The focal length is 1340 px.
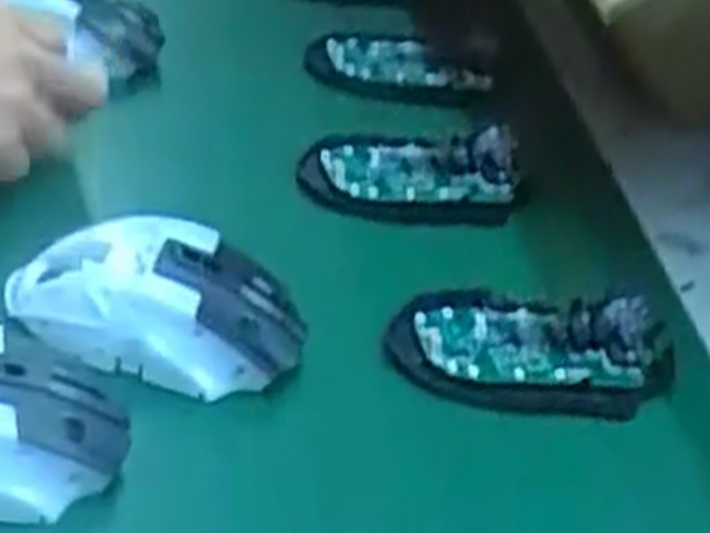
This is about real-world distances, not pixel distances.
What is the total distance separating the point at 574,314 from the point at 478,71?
21.4 cm

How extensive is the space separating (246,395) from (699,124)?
13.33 inches

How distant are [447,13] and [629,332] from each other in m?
0.262

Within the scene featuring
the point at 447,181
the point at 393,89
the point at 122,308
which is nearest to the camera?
the point at 122,308

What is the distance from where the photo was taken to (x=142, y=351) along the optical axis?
19.32 inches

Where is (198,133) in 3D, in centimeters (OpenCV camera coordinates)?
(-7.9, -6.7, 67.3)

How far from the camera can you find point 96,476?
44.5cm

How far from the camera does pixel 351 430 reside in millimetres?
523

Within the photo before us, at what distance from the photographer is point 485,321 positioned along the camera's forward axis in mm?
560

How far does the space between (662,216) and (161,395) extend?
0.295 m

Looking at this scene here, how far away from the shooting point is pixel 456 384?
1.772 feet

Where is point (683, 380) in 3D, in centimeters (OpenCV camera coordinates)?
(12.9, 4.6, 55.7)

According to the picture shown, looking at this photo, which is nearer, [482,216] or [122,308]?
[122,308]

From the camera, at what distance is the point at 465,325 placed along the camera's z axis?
0.557 meters

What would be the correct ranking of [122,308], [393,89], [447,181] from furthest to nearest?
1. [393,89]
2. [447,181]
3. [122,308]

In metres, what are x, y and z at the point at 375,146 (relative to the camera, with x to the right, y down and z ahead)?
(0.009, -0.058, 0.662)

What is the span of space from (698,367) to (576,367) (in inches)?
1.85

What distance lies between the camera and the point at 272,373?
0.511 m

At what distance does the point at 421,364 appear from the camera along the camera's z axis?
0.540 m

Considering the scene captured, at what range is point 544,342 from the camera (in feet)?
1.849

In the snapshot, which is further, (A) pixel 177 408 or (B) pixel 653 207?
(B) pixel 653 207

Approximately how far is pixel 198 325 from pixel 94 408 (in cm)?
5.7
